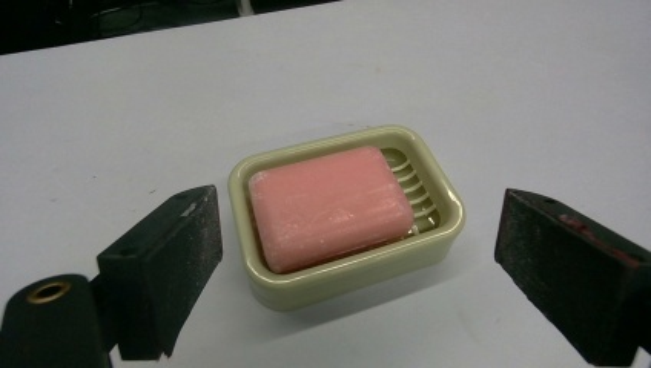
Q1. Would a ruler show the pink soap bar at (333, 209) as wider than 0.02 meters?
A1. yes

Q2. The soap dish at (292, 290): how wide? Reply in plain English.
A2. Approximately 0.119 meters.

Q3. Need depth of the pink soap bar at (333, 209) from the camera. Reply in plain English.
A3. 0.165 meters, roughly.

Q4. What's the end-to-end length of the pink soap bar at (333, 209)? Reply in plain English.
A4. I'd put the pink soap bar at (333, 209) at 0.076 meters.

